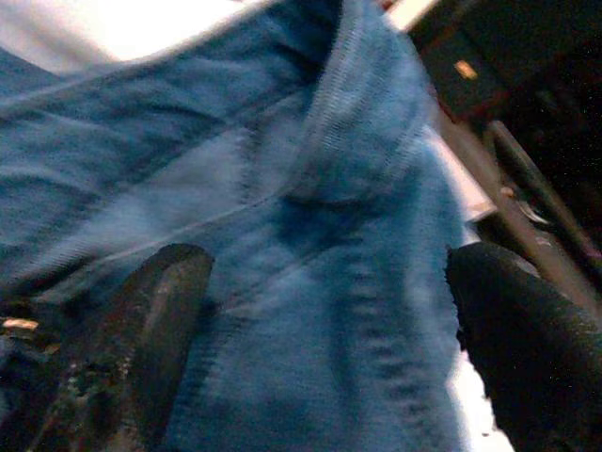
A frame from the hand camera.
How far does the camera sit from the point at [469, 274]? I need it in cm. Digits only. -> 9.2
How far is the point at [77, 427] from me, looking through this camera? I need it in cm. Digits only. -> 5.4
Could you estimate how far the point at [532, 296] is from the camera? I need it in cm. Digits only. -> 7.2
Judge whether the point at [485, 282] lies more than 4.5 cm away from the camera. Yes or no? -> yes
